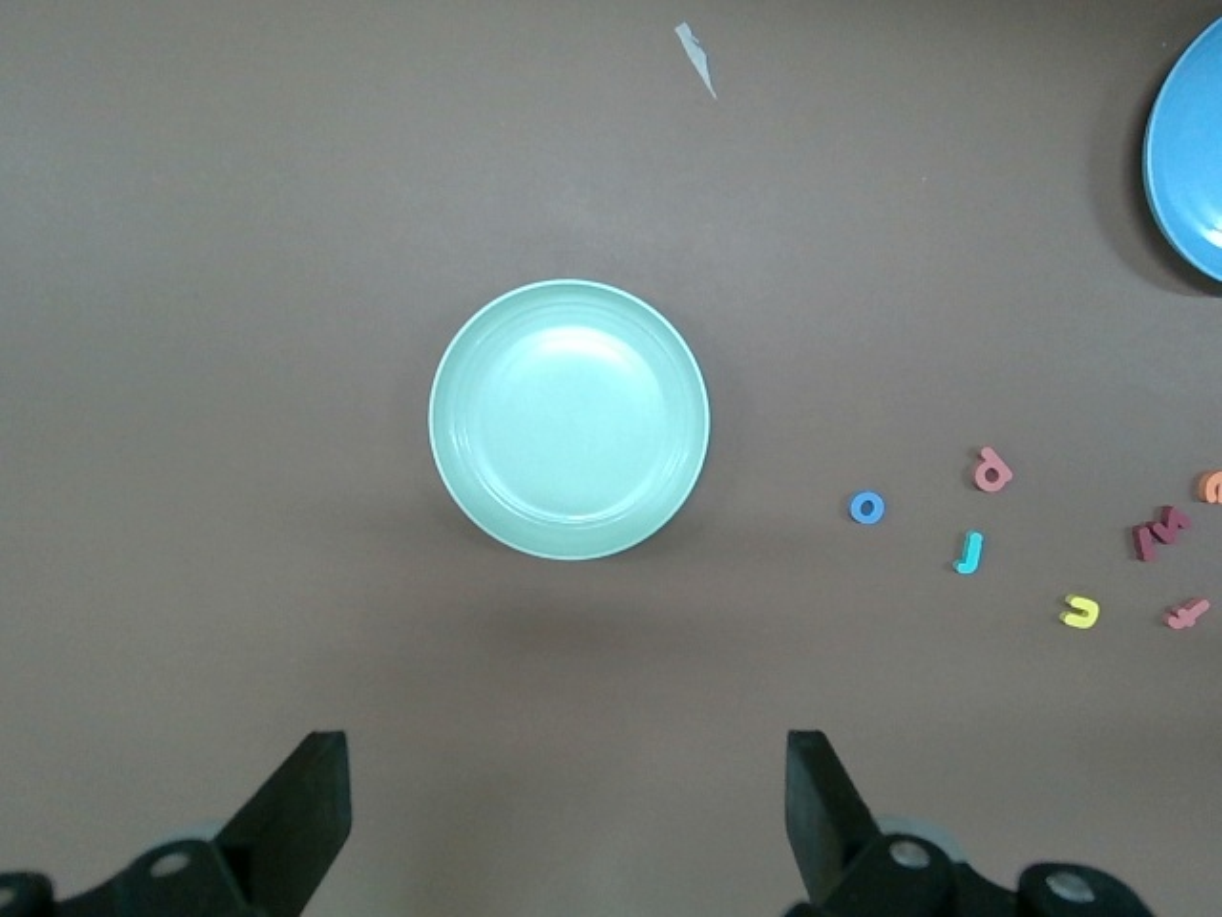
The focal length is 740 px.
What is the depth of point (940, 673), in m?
0.58
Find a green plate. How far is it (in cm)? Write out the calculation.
Position in the image: (568, 419)
Edges: (428, 421), (711, 421)
Size in pixels = 711 - 428 = 283 px
True size ~ 19.9 cm
Depth = focal length * true size / size in pixels = 740 * 19.9 / 283 = 52.0 cm
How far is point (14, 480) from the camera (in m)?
0.55
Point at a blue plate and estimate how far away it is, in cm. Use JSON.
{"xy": [1192, 155], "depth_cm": 51.9}
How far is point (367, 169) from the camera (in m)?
0.52
